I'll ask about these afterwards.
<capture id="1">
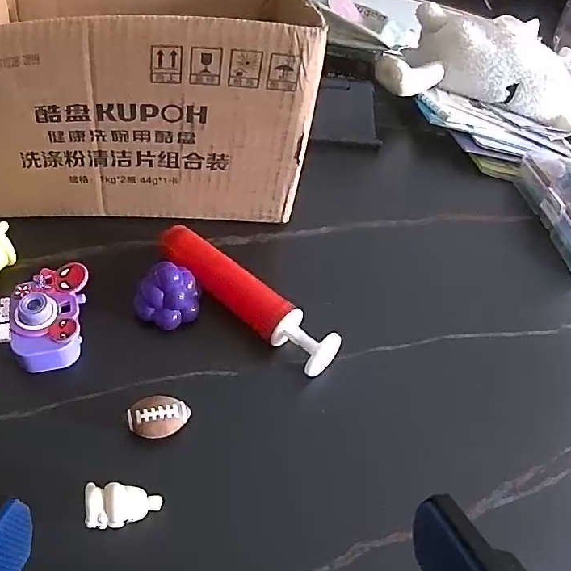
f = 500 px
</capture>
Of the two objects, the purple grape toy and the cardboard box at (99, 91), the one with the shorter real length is the purple grape toy.
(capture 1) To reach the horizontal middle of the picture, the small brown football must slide right.
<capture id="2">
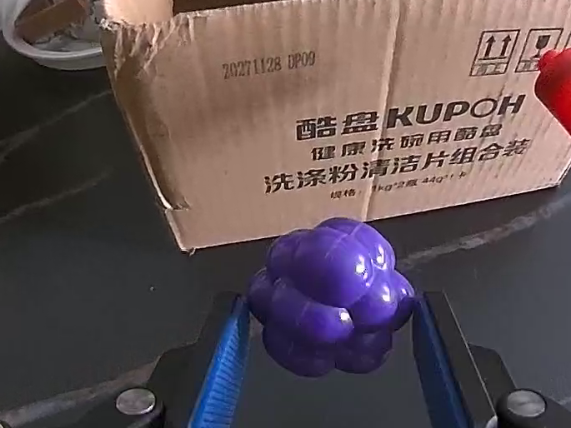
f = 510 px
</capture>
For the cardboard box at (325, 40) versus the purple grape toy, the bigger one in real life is the cardboard box.
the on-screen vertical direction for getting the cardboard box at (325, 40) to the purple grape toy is down
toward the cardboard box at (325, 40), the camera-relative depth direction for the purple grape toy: farther
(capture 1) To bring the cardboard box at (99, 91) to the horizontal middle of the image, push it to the right.
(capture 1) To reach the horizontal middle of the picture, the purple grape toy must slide right.
